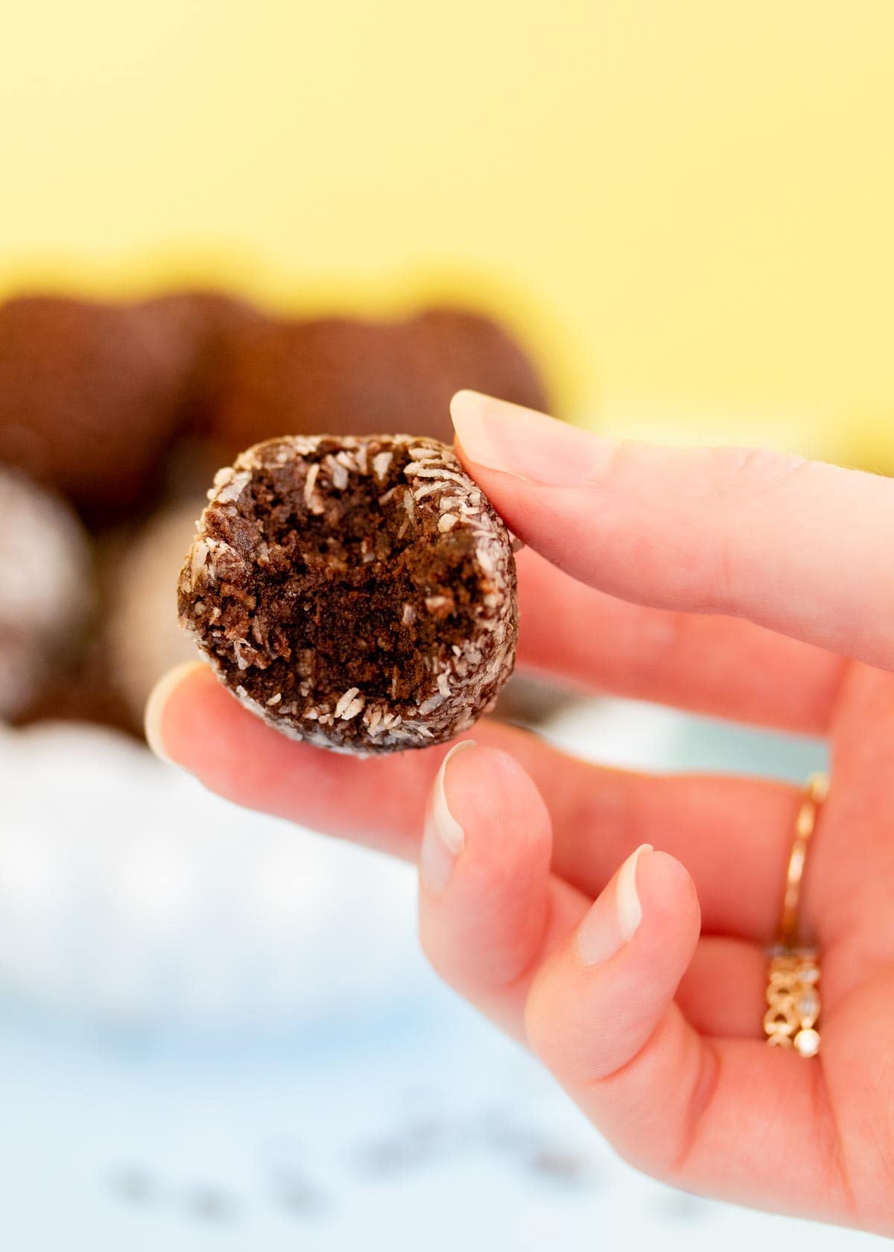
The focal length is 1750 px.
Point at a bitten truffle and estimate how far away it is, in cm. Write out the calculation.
Position in the image: (353, 590)
Edge pixels: (211, 500), (501, 683)
Apparent span = √((501 - 211)² + (683 - 500)²) = 343 px
Real span ≈ 2.7 cm
Depth = focal length · real span / apparent span = 1750 · 2.7 / 343 = 13.8 cm
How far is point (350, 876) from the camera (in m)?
0.189
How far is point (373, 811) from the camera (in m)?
0.160
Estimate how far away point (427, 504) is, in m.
0.137
